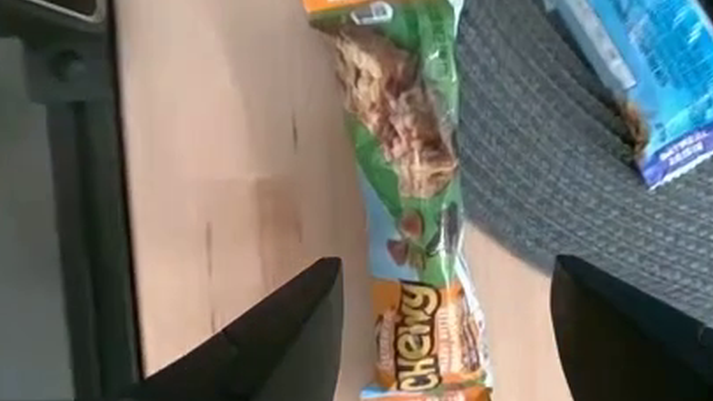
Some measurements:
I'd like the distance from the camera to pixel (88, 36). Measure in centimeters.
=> 16.3cm
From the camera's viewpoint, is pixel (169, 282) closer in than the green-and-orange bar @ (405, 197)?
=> no
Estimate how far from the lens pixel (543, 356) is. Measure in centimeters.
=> 17.5cm
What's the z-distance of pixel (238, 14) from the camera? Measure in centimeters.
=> 16.7cm
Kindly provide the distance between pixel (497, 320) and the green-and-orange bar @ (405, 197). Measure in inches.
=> 2.1in
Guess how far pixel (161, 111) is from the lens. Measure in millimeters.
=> 171mm
